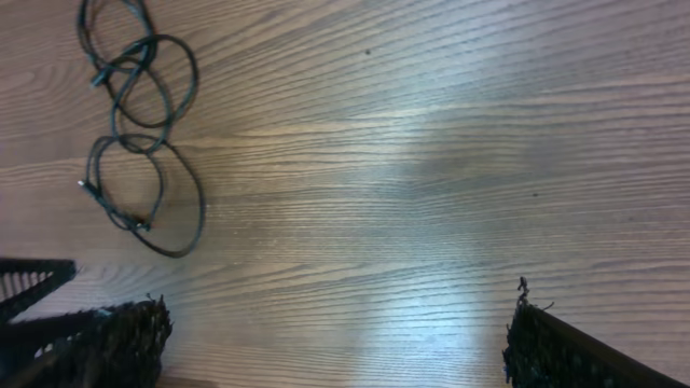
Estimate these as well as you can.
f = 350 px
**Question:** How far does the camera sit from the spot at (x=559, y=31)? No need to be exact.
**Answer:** I'd say 30 centimetres.

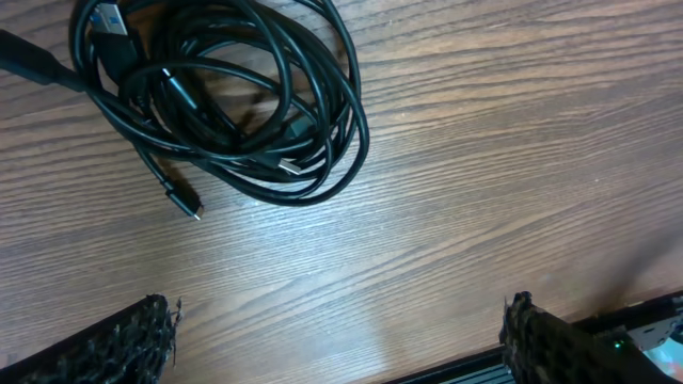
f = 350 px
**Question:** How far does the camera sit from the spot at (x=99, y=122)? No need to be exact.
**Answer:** I'd say 18 centimetres.

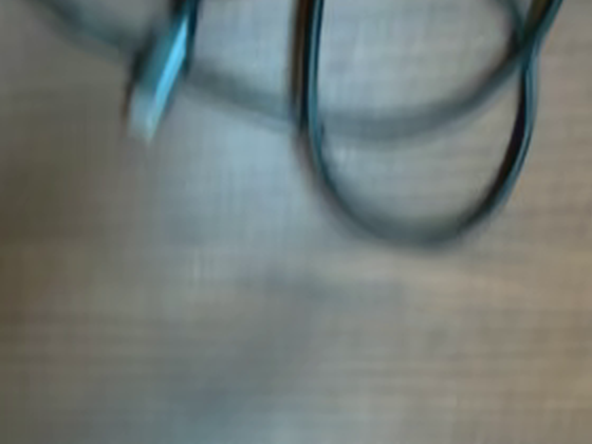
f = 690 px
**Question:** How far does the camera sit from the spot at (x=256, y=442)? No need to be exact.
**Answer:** I'd say 22 centimetres.

